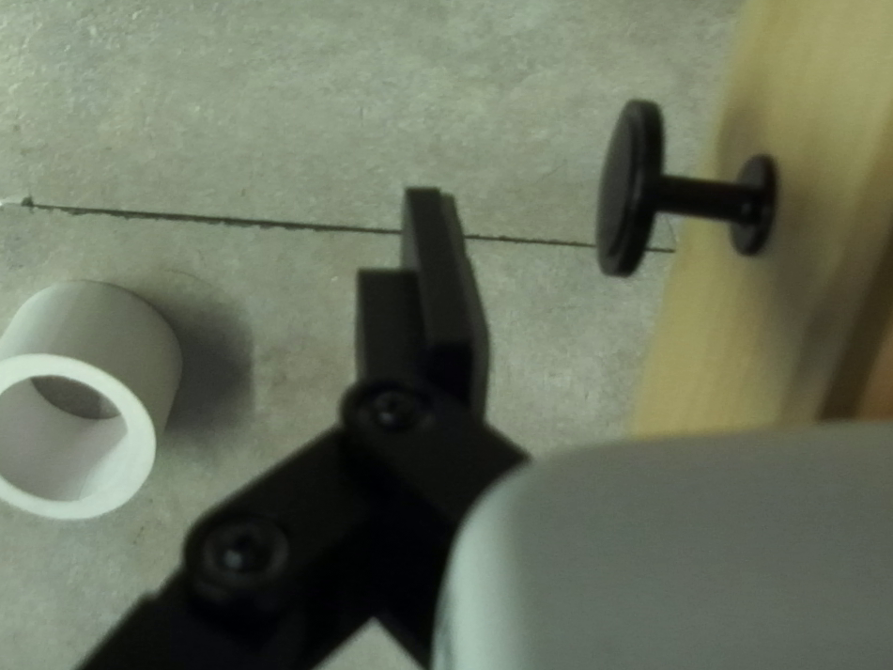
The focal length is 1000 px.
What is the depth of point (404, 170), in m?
0.302
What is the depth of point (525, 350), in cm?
32.8
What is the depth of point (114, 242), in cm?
32.1
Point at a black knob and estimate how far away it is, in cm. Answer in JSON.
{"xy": [638, 191], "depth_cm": 15.9}
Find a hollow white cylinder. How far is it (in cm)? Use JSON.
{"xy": [56, 461], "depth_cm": 33.5}
